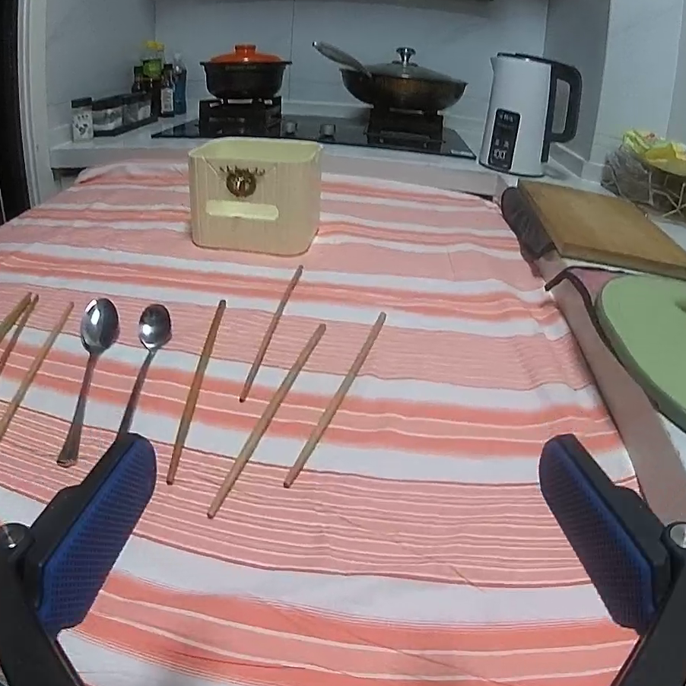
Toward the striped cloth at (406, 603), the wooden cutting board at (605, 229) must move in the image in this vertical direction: down.
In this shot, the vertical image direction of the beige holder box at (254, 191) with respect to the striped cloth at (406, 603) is up.
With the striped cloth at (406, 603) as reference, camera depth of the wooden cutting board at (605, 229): farther.
